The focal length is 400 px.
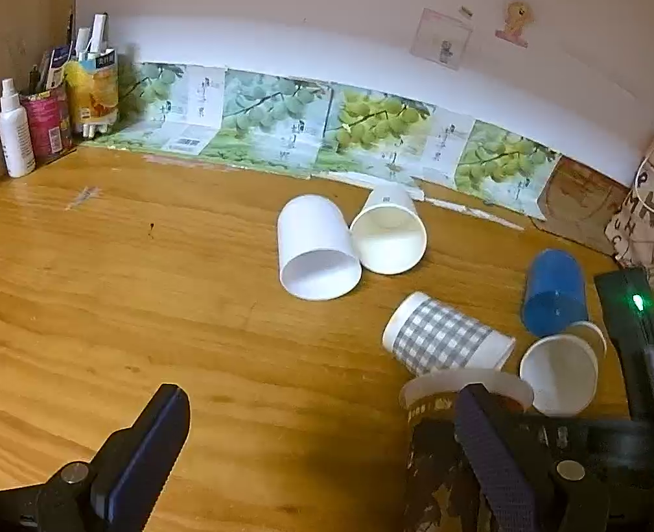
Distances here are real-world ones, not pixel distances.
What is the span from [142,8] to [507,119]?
558mm

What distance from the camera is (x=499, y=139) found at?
541 mm

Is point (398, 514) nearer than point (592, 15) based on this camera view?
Yes

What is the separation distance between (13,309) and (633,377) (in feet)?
1.393

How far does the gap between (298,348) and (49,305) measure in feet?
0.716

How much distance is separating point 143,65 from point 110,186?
0.231m

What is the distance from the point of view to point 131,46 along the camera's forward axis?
48.7 centimetres

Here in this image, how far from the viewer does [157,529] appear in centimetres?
18.1

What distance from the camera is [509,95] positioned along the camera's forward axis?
495 millimetres

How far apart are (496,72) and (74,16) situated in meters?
0.641

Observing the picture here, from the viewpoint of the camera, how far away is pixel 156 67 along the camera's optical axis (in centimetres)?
51.0

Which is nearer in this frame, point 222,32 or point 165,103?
point 222,32

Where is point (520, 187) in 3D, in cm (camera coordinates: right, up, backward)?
(31.3, 13.0, -58.6)

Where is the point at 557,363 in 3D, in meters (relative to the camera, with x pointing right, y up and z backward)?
(0.192, -0.079, -0.285)

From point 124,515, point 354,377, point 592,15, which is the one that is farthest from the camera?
point 592,15

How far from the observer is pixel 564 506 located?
0.057 m

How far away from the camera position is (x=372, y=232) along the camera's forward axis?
14.77 inches

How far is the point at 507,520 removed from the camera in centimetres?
6.7

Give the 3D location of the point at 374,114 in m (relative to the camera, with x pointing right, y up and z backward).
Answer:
(0.069, 0.218, -0.544)

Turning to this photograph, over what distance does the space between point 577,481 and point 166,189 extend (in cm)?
45.9

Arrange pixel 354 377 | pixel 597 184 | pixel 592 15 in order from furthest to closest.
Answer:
pixel 597 184, pixel 592 15, pixel 354 377

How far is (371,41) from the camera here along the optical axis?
1.555ft

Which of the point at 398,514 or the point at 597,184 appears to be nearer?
the point at 398,514
